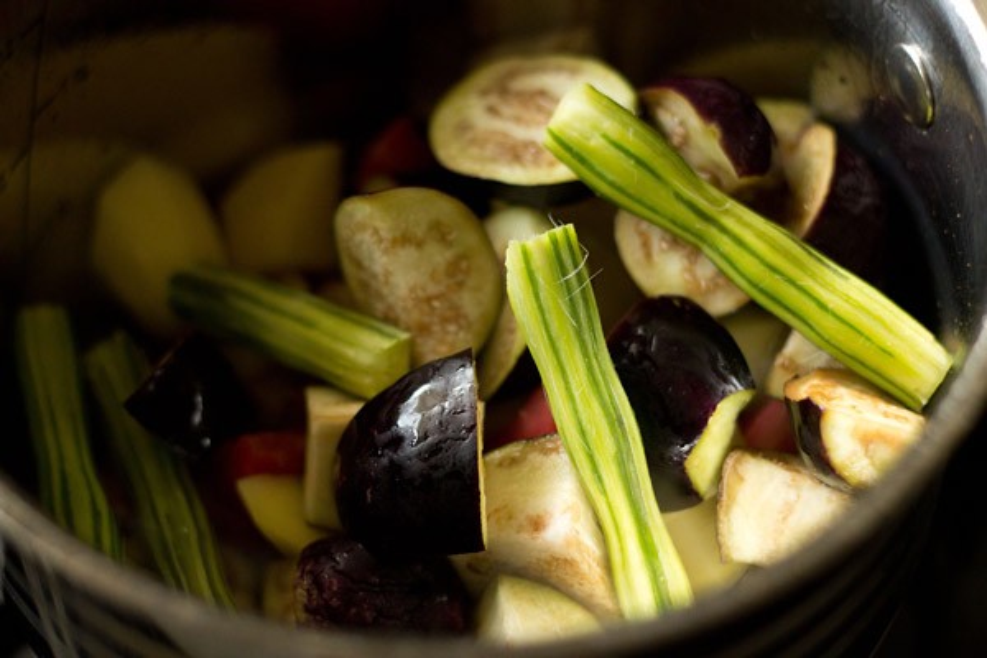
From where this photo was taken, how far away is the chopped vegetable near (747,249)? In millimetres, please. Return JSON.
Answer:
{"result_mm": 329}
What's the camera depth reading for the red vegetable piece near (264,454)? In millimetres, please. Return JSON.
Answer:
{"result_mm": 337}
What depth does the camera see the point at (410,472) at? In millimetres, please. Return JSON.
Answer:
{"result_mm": 298}
